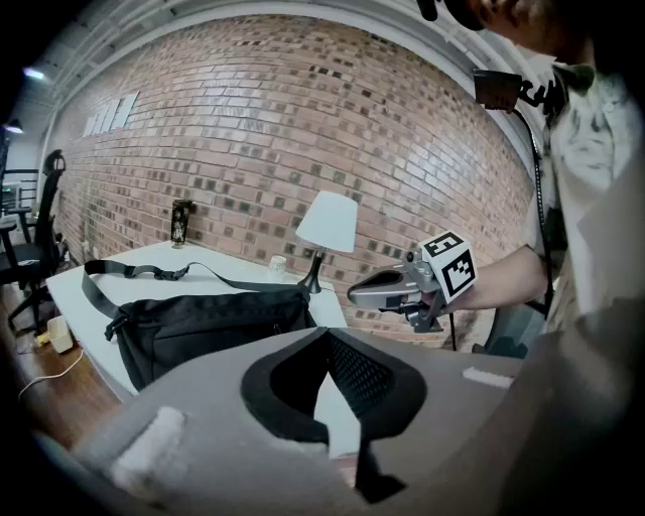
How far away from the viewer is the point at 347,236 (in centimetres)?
48.0

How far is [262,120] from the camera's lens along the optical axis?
50.8cm

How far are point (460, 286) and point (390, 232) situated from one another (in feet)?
1.766

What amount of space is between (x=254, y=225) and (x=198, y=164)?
1.343 ft

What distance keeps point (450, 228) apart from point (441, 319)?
24.69 inches

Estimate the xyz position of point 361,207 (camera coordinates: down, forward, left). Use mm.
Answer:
(-208, 639, -168)

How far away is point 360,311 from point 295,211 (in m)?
0.590

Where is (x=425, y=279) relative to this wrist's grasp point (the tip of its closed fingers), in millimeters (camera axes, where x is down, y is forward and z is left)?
(-16, 87, -143)

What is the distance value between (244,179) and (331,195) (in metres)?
0.391

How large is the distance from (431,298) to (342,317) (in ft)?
1.013

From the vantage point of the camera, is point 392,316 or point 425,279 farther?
point 392,316

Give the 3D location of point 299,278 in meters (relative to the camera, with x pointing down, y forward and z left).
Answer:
(0.104, 0.644, 0.099)

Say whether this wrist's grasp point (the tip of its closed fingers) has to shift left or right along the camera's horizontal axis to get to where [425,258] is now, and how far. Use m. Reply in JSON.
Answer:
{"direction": "right", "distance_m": 0.151}

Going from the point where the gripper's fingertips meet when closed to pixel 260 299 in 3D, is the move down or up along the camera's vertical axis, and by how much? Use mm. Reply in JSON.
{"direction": "down", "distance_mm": 47}

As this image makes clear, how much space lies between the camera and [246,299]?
294 mm

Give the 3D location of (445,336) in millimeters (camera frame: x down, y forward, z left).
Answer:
(628, 894, -942)

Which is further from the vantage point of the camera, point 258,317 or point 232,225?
point 232,225

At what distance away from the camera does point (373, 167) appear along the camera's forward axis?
0.604m

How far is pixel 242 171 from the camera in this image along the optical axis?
0.556 m

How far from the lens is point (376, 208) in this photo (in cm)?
64.6

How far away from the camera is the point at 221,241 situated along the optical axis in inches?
24.08

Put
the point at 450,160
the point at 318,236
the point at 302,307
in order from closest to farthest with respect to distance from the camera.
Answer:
1. the point at 302,307
2. the point at 318,236
3. the point at 450,160

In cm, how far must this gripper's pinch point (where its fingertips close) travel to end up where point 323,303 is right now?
40.9

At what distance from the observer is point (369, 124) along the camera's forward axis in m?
0.555

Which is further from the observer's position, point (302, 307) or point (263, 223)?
point (263, 223)

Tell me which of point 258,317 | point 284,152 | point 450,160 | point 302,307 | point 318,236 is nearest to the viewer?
point 258,317

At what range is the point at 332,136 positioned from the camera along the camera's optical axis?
1.828ft
